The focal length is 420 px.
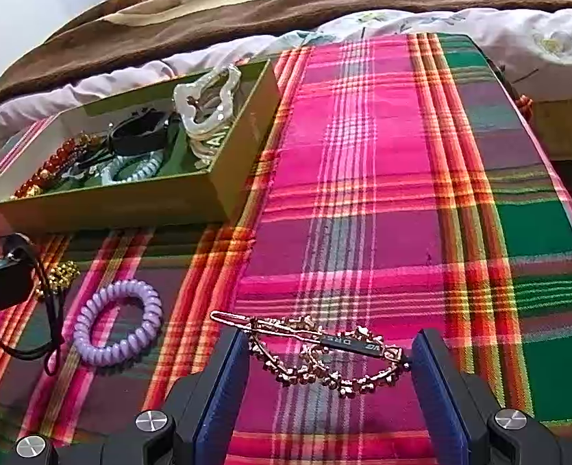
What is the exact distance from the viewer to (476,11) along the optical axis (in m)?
0.517

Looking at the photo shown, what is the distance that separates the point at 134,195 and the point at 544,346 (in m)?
0.223

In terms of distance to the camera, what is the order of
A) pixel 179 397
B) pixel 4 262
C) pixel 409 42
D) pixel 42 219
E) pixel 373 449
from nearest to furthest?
pixel 179 397, pixel 373 449, pixel 4 262, pixel 42 219, pixel 409 42

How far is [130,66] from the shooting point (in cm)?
69.1

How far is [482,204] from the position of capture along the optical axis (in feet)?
0.647

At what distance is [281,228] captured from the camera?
223 millimetres

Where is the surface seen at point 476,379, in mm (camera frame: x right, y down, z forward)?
(44, 35, 88)

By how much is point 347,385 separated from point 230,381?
4.0 centimetres

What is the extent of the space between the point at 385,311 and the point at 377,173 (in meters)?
0.093

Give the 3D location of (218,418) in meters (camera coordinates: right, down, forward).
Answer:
(-0.016, 0.041, 0.086)

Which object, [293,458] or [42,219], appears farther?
[42,219]

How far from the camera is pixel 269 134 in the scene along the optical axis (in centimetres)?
29.6

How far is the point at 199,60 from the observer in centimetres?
61.6

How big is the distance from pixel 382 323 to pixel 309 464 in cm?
6.5

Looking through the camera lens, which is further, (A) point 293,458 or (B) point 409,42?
(B) point 409,42

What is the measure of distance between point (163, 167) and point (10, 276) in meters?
0.161

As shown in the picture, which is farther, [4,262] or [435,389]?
[4,262]

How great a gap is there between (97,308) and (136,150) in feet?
0.435

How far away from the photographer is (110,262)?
24.3cm

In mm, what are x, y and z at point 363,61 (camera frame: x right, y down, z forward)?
(67, -153, 351)

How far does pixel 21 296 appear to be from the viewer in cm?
16.6

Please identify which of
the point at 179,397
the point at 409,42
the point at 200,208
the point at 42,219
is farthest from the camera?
the point at 409,42

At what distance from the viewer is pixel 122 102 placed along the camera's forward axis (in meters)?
0.364
